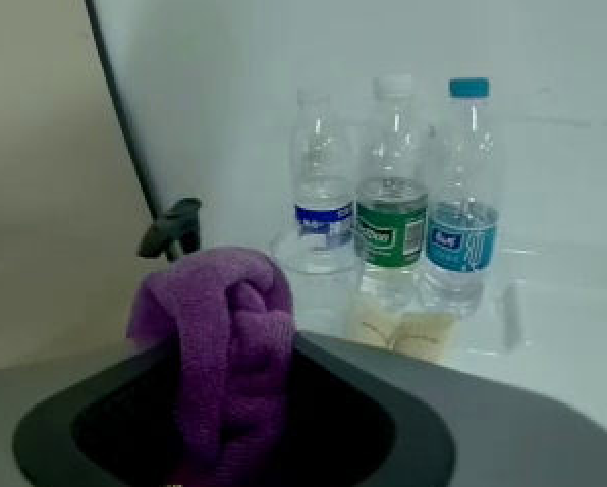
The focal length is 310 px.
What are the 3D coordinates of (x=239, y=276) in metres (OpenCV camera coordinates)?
(-0.020, 0.010, 0.096)

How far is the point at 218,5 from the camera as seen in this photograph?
0.325 meters

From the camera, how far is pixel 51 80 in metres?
0.376

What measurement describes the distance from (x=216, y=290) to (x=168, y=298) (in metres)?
0.016

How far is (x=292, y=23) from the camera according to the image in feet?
1.008

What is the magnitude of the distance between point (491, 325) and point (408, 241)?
0.128 metres

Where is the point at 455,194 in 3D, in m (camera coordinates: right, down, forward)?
(0.134, -0.039, 0.262)

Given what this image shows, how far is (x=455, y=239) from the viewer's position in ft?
0.870

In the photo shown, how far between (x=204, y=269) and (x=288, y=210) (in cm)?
36.6

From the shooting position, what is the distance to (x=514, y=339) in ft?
0.905

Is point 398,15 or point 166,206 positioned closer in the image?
point 398,15

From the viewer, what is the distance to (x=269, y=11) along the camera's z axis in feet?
1.012

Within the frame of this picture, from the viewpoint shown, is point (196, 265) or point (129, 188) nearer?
point (196, 265)

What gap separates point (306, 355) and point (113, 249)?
0.554m

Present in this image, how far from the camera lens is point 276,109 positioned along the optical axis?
37.6cm

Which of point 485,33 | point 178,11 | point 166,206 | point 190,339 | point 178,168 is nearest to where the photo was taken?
point 190,339

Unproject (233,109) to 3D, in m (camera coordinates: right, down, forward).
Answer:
(-0.097, -0.191, 0.402)

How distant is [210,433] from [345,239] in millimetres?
245

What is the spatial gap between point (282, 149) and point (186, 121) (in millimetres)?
183

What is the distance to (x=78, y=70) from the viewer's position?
411 millimetres

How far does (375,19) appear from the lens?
0.896ft

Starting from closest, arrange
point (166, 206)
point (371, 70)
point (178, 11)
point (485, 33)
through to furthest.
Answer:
1. point (485, 33)
2. point (371, 70)
3. point (178, 11)
4. point (166, 206)

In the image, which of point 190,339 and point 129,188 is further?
point 129,188
